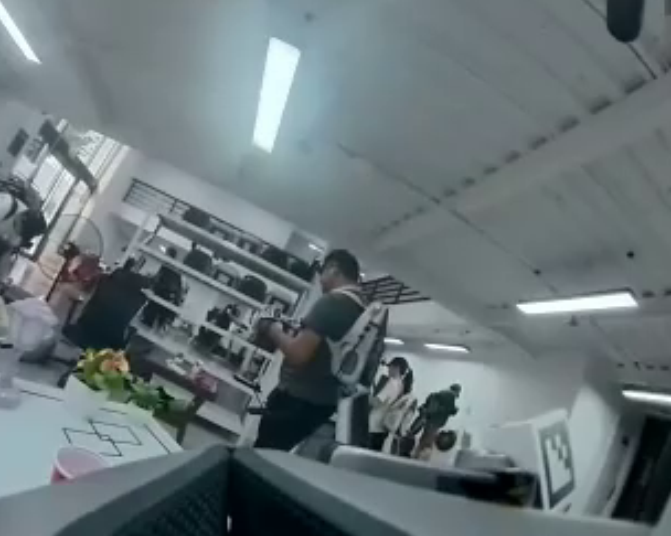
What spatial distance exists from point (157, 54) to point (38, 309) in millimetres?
2909

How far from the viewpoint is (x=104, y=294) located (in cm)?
251.4

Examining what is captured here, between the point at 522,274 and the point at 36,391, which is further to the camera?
the point at 522,274

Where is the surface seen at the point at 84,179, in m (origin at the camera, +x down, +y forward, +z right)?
(-1.240, 3.448, -3.146)

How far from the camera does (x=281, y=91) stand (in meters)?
2.00

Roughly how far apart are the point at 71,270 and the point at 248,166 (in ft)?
7.63

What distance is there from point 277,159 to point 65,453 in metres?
3.37

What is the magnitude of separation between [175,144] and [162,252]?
54.06 inches

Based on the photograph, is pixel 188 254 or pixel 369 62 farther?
pixel 188 254

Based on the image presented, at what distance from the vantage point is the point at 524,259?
336.3 cm

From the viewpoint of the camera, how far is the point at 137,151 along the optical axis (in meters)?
3.65

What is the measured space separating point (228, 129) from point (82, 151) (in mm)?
2301

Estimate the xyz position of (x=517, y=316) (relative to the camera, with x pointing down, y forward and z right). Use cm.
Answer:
(61.4, 455.9, 248.3)

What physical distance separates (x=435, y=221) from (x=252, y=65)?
6.802ft

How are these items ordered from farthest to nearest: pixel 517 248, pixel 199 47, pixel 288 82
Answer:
1. pixel 517 248
2. pixel 199 47
3. pixel 288 82

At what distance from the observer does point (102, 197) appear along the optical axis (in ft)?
11.42

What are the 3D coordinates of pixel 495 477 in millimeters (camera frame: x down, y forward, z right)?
(123, 188, 105)

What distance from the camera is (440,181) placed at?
9.548 ft

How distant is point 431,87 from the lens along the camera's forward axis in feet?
6.84

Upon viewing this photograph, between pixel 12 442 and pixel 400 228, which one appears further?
pixel 400 228

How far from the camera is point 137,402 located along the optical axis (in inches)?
23.18

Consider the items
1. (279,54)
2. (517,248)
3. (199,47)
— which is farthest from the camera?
(517,248)

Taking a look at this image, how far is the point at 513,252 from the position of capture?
3.34 m
